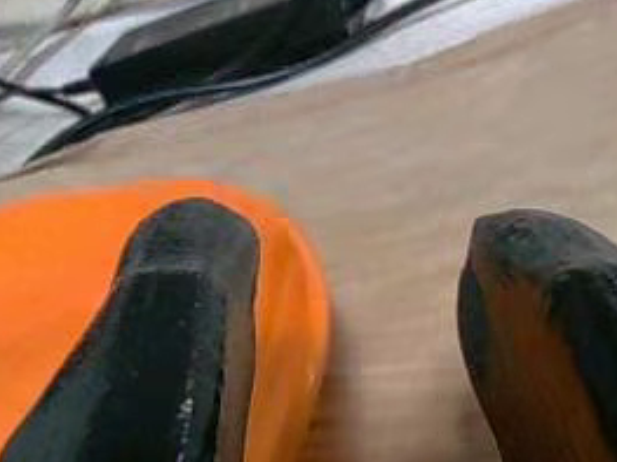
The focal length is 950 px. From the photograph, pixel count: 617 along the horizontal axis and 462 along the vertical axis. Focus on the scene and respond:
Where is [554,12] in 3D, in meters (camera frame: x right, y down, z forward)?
(0.090, -0.080, 0.338)

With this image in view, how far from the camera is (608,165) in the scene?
248mm

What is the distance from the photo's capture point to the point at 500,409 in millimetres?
95

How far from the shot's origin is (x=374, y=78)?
37.5 cm

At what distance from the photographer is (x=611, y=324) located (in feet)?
0.24

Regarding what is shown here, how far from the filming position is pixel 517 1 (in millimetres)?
400

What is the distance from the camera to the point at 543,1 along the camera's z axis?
39.0 cm

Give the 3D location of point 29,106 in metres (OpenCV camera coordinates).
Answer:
(-0.165, -0.074, 0.547)

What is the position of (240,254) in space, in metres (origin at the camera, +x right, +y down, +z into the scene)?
(-0.007, 0.002, 0.091)

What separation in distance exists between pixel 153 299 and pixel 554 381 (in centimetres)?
3.3

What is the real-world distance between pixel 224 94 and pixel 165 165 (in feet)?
0.22

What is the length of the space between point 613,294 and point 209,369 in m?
0.03

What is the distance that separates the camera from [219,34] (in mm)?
445

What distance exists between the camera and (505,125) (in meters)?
0.29

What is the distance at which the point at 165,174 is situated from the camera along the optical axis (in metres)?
0.38
